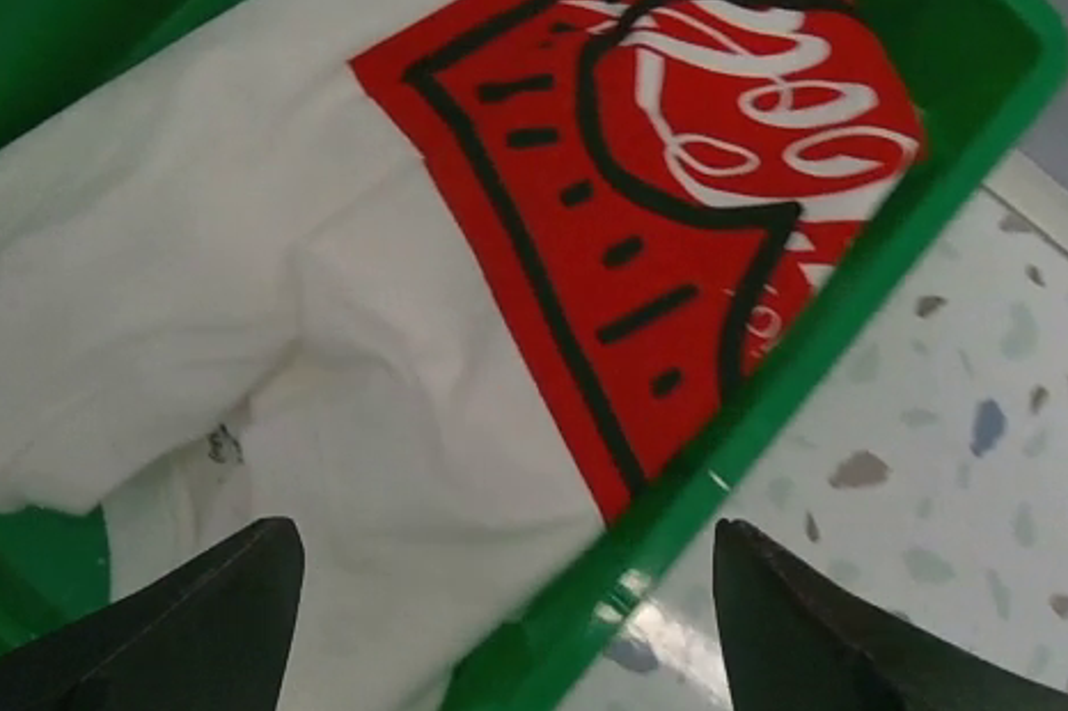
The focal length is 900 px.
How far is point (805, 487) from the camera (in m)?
0.313
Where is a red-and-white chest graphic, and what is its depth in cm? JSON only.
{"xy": [677, 111], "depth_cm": 26.9}
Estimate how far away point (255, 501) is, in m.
0.249
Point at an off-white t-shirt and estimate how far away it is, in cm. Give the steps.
Pixel: (218, 297)
Opposite edges: (219, 16), (608, 524)
Span in the image = sqrt((608 - 219)^2 + (524 - 16)^2) = 640 px
Actual span ≈ 18.9 cm
Distance = focal length * actual span / span in the image = 900 * 18.9 / 640 = 26.6 cm
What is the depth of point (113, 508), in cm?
27.0
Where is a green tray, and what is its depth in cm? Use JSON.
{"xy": [883, 225], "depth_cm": 26.8}
